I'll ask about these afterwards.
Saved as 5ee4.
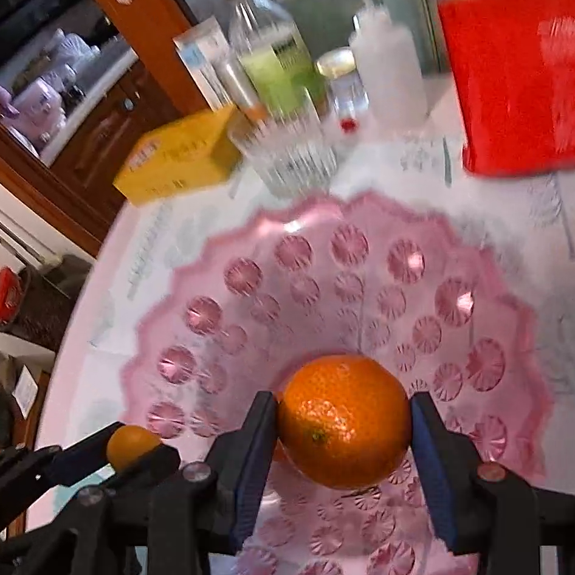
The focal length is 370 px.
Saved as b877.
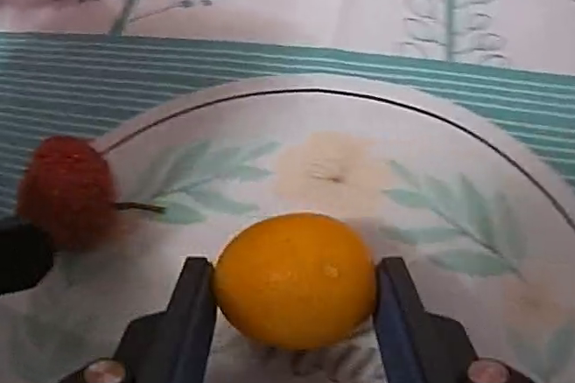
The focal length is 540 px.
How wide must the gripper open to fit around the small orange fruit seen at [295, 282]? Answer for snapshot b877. Measured across, the small orange fruit seen at [295, 282] comes to 0.034 m.
